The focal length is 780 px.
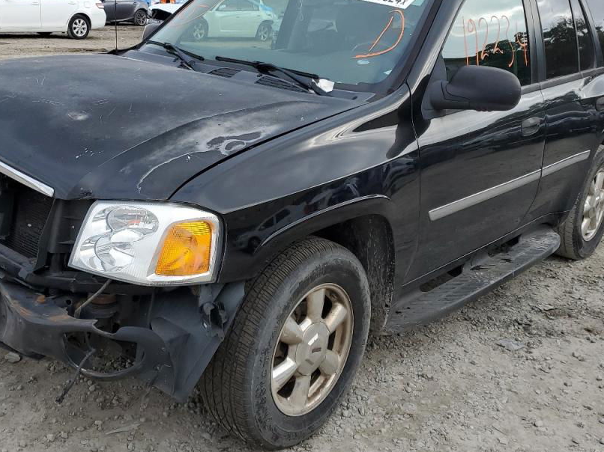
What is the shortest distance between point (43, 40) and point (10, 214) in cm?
1762

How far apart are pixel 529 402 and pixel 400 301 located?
743mm

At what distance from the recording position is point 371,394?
3.58 m

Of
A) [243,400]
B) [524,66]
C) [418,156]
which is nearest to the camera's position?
[243,400]

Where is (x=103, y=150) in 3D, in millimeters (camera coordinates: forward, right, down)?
(2634, -674, -256)

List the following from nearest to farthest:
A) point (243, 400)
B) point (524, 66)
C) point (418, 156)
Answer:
point (243, 400), point (418, 156), point (524, 66)

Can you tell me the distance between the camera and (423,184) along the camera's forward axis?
3334 millimetres

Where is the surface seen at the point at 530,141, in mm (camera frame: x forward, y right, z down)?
(4088, 1177, -436)

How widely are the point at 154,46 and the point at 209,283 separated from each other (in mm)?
2041

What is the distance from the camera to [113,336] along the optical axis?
2515 mm

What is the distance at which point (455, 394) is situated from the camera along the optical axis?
3645 millimetres

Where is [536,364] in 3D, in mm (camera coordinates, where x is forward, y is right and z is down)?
(4010, 1182, 696)

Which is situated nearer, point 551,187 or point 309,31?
point 309,31

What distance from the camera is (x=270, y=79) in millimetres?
3415

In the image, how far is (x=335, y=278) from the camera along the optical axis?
298cm

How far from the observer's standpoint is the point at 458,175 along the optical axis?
3565mm

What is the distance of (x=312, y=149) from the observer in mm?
2829

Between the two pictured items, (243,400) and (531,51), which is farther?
(531,51)

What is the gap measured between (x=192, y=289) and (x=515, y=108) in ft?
6.74

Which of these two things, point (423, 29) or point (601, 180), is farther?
point (601, 180)

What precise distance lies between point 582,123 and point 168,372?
313cm

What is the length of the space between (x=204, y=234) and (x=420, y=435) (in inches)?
55.7

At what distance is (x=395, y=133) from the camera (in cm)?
318
